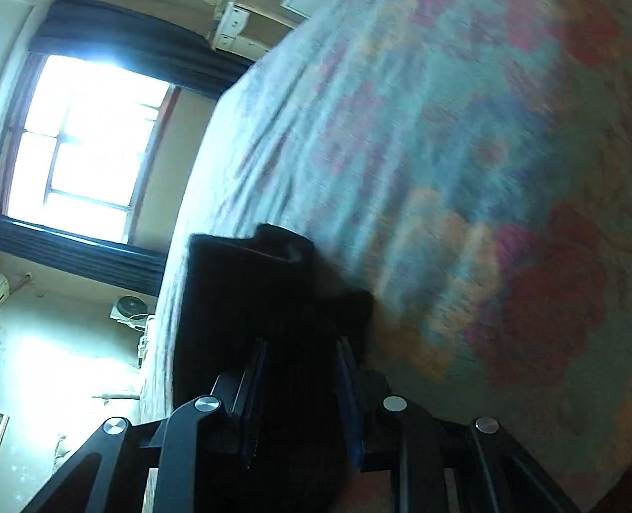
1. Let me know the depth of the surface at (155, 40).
89.4 in
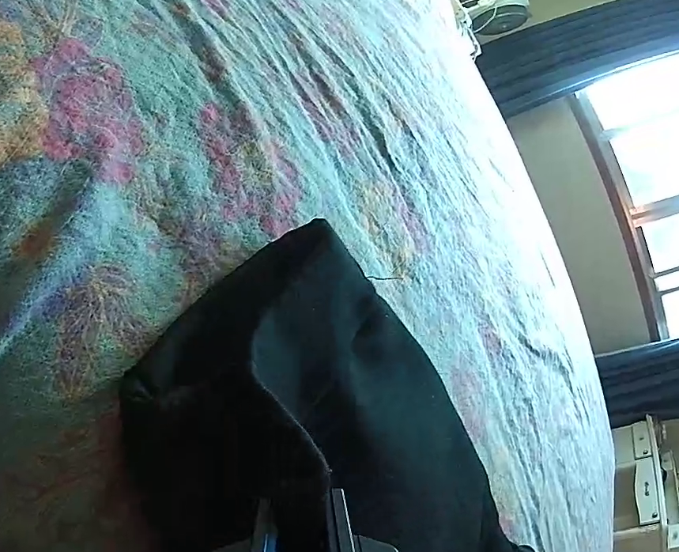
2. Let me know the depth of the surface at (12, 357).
4.3 in
